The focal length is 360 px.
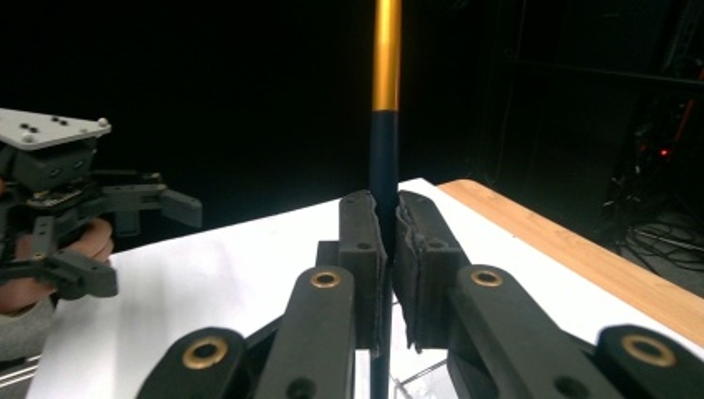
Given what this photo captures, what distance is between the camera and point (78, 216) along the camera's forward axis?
28.3 centimetres

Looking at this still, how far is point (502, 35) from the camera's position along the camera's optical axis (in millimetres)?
1209

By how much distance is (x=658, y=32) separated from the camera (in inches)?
43.17

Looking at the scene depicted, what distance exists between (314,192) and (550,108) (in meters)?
1.001

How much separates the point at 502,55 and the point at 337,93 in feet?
2.014

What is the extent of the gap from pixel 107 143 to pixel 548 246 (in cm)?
93.7

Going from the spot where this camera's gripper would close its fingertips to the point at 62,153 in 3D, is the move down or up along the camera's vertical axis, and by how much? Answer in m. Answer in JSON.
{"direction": "up", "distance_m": 0.041}

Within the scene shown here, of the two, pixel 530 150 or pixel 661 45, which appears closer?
pixel 661 45

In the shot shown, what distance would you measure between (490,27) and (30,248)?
1330 mm

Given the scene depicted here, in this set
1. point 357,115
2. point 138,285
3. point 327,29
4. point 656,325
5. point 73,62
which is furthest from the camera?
point 357,115

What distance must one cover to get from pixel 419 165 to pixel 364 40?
0.494 metres

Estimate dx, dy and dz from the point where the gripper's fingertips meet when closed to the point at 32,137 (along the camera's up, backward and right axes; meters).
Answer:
(0.049, -0.133, -0.227)

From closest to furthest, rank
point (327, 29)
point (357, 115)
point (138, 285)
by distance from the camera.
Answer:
1. point (138, 285)
2. point (327, 29)
3. point (357, 115)

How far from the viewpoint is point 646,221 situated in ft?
5.301

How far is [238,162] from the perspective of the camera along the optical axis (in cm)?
101.1

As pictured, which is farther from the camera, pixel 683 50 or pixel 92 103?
pixel 683 50

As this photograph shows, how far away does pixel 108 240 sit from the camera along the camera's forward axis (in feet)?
1.098

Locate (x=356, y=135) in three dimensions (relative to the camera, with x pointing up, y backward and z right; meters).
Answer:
(0.204, -1.156, 0.015)

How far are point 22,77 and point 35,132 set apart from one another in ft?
2.282

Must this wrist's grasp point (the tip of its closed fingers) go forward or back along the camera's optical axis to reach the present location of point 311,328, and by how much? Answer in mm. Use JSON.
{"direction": "back", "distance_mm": 57}

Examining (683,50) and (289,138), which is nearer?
(289,138)

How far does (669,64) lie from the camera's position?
57.06 inches

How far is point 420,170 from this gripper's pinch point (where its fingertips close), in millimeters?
1275

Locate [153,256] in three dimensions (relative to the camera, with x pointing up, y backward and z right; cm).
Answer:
(-6.9, -43.2, -23.8)

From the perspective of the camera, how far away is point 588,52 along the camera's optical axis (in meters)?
1.254

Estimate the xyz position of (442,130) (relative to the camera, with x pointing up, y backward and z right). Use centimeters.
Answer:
(25.4, -133.4, 33.7)

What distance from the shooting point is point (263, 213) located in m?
1.111
